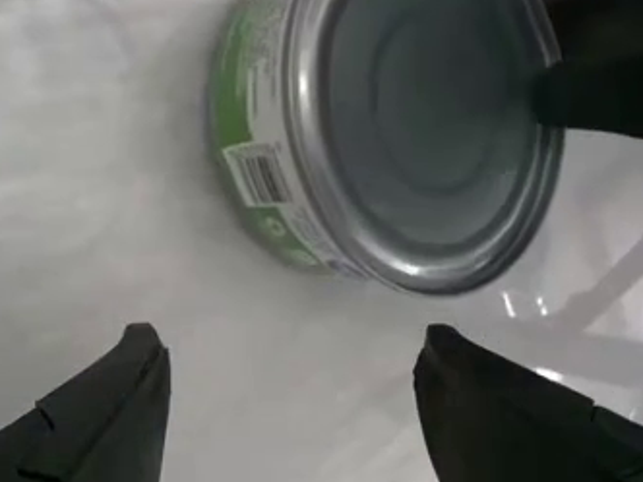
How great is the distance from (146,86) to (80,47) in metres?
0.02

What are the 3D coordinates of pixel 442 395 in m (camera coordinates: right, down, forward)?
(0.017, 0.023, 0.095)

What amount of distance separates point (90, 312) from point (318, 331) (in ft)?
0.21

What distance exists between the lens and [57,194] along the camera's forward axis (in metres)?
0.13

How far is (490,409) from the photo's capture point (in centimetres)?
8.2

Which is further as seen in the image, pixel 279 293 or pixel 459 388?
pixel 279 293

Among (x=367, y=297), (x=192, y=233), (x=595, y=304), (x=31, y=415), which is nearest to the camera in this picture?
(x=31, y=415)

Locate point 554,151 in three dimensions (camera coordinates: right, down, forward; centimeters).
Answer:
(5.9, -2.3, 17.0)

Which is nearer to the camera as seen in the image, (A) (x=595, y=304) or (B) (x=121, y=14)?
(B) (x=121, y=14)

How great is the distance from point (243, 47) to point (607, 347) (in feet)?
0.64

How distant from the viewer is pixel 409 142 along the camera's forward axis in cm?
14.3

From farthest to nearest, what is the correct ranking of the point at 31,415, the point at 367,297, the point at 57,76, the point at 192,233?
the point at 367,297 > the point at 192,233 > the point at 57,76 > the point at 31,415

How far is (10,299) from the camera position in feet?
0.39

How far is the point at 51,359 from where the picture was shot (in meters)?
0.12

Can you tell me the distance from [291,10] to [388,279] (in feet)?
0.20

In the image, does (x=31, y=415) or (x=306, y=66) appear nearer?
(x=31, y=415)

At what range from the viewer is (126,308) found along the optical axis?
0.14m

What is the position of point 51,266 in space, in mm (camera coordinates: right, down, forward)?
(-57, 5, 125)

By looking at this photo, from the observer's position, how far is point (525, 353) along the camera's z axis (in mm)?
227

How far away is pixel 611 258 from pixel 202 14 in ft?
0.62

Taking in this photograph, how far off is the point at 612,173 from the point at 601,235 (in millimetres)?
25

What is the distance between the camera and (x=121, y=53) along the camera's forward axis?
0.439 ft

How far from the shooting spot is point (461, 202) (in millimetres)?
153
